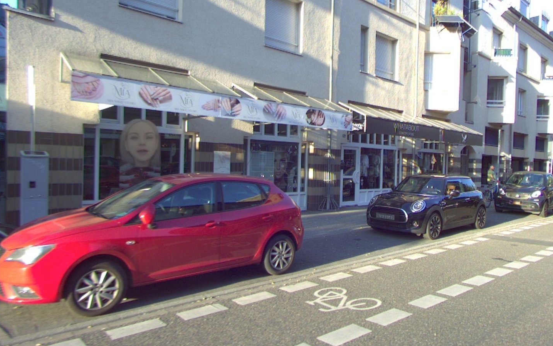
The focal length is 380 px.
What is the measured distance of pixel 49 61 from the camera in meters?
8.01

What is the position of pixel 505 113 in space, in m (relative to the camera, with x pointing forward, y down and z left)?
(20.27, -3.12, -12.64)

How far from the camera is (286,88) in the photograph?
470 inches

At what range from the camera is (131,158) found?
31.7 ft

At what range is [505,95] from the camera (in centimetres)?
2049

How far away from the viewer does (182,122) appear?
394 inches

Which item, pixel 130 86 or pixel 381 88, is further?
pixel 381 88

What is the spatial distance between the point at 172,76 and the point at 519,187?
1210cm

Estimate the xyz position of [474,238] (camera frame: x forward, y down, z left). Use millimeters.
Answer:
(8460, 1429, -4507)

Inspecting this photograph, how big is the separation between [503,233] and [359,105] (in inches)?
250

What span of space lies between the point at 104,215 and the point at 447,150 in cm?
1699

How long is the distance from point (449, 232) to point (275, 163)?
559 centimetres

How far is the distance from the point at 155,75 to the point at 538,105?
2942 centimetres

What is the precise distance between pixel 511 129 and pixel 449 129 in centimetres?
998

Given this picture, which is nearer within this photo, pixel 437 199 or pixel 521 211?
pixel 437 199

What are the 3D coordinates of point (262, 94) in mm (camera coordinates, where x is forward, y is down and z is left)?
(11417, -2250, 403)

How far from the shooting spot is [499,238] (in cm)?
842

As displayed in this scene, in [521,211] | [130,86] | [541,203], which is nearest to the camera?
[130,86]

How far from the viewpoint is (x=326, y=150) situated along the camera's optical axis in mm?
12748

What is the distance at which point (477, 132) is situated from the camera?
54.6ft

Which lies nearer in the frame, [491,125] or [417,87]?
[417,87]

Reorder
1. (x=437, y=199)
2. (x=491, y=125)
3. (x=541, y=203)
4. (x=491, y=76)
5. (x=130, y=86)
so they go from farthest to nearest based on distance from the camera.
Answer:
(x=491, y=76)
(x=491, y=125)
(x=541, y=203)
(x=437, y=199)
(x=130, y=86)

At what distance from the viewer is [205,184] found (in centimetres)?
520
